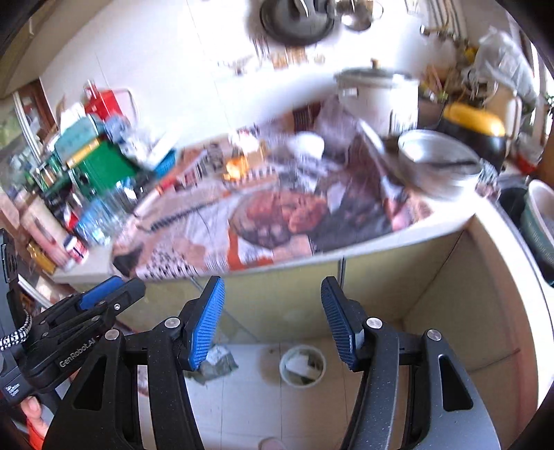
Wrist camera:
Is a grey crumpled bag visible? yep
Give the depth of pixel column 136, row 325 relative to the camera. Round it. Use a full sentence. Pixel column 136, row 325 is at a depth of 79 cm.
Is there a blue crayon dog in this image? nope
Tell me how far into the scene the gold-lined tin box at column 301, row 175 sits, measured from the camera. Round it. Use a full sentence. The camera can't see the gold-lined tin box from here.
